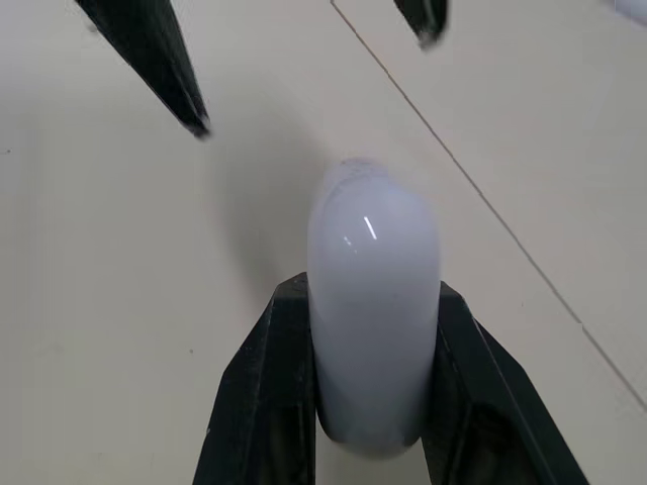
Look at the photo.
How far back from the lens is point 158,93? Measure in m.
I'd estimate 0.085 meters.
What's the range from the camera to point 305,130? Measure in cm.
Around 23.8 centimeters.
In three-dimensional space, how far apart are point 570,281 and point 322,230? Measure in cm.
The distance is about 19.7 centimeters.
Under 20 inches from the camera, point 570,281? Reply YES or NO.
YES.
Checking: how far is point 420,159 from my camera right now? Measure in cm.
It's 24.7 centimeters away.
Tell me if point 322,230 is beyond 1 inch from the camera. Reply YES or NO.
YES.
